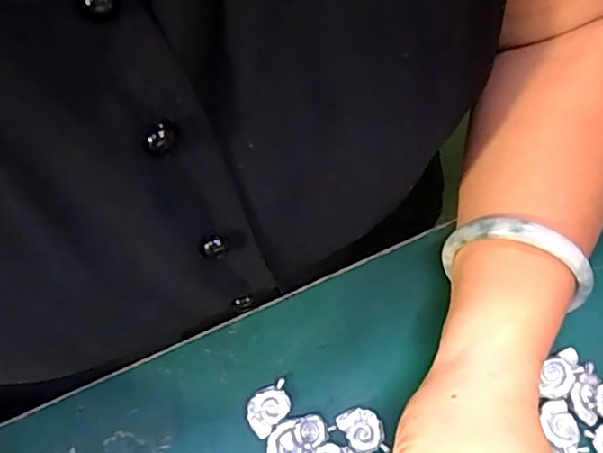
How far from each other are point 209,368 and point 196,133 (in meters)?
0.151

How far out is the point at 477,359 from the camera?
0.740 ft

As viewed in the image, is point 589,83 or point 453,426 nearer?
point 453,426

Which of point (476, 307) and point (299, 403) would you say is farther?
point (299, 403)

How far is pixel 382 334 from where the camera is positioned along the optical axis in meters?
0.301

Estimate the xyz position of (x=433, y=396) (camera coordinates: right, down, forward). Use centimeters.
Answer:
(5.2, 6.7, 22.4)

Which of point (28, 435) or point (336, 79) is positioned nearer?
point (336, 79)

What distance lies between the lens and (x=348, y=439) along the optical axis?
0.918ft

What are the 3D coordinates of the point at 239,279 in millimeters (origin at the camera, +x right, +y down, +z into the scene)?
(-24, 21, 231)

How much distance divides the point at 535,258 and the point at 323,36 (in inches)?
5.18

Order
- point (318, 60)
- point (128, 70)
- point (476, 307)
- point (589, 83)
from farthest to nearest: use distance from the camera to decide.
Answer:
1. point (589, 83)
2. point (476, 307)
3. point (318, 60)
4. point (128, 70)

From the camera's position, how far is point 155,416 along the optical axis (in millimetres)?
290

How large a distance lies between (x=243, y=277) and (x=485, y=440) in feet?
0.362

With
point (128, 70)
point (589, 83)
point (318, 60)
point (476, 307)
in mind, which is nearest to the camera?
point (128, 70)

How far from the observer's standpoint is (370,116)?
0.216m

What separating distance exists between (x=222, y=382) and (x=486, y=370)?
135mm

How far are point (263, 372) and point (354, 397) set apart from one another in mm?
48

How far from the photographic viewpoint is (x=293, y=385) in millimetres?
291

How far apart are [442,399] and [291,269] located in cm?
7.9

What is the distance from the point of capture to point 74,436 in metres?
0.288

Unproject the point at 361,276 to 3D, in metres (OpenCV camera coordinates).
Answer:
(0.032, 0.027, 0.312)

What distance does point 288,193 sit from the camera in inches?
8.44

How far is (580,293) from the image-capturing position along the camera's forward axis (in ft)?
0.841
